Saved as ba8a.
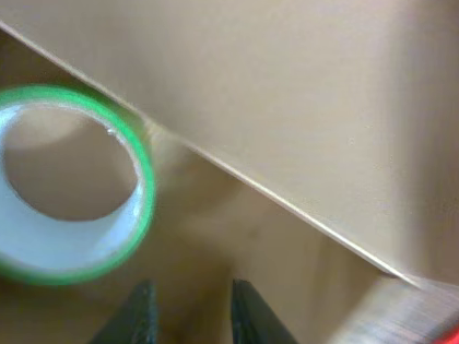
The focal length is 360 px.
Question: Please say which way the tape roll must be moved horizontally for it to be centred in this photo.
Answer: right

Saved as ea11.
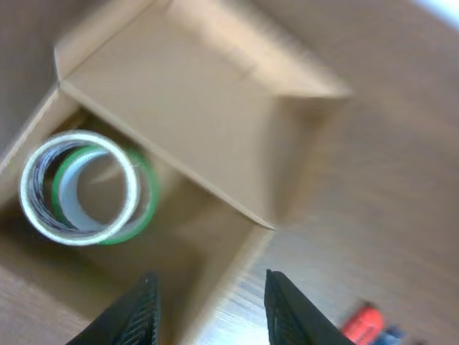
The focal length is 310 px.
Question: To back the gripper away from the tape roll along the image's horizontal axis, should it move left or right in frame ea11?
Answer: right

